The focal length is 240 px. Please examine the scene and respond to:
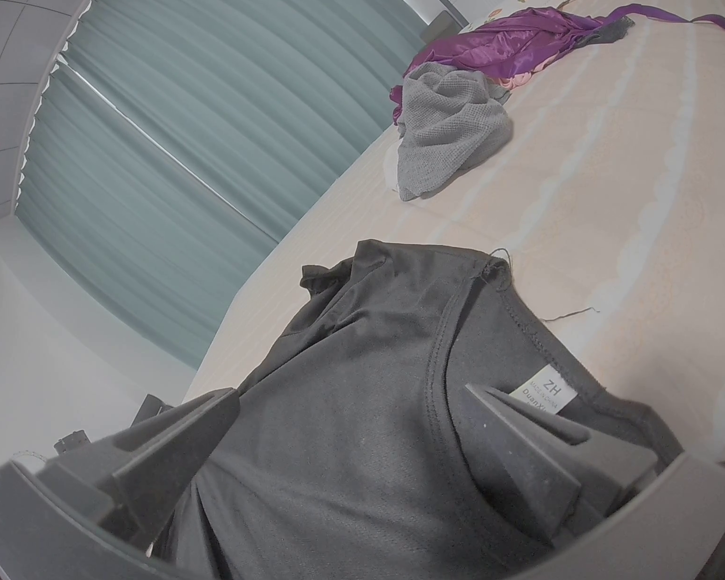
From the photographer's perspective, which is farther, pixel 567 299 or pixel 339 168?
pixel 339 168

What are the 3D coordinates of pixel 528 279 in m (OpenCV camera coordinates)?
(0.097, -0.005, 0.128)

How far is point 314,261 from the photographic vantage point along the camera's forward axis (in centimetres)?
47.4

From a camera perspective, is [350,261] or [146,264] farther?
[146,264]

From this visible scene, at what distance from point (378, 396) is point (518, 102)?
15.26 inches

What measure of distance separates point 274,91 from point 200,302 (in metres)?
1.606

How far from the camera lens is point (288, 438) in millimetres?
188

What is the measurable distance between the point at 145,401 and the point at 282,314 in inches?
87.27

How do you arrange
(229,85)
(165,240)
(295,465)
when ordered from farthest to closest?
(165,240), (229,85), (295,465)

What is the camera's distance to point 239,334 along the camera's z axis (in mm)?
605

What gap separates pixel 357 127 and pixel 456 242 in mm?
1413

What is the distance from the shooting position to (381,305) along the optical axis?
0.669 feet

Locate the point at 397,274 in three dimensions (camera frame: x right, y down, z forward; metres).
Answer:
(0.032, -0.013, 0.221)

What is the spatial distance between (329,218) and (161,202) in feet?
4.772

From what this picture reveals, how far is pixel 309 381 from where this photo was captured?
0.217 metres

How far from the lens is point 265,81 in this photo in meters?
1.033

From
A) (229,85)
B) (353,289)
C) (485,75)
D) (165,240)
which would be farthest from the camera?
(165,240)

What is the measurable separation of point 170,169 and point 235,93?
64.1 centimetres

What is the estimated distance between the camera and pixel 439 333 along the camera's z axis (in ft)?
0.481

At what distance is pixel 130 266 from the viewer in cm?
143.4

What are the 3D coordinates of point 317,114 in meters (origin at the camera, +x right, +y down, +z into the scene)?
(-0.250, -1.013, 1.189)

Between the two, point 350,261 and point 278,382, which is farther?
point 350,261

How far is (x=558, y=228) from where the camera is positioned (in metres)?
0.127
